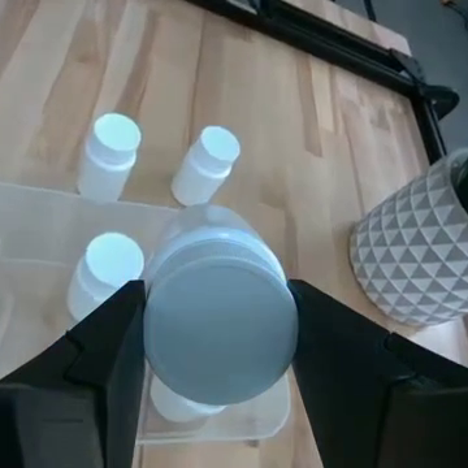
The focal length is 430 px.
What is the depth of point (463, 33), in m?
3.360
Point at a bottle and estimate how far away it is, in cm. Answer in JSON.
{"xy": [113, 142], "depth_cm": 30.4}
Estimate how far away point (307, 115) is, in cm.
53.4
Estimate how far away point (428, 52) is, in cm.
295.9
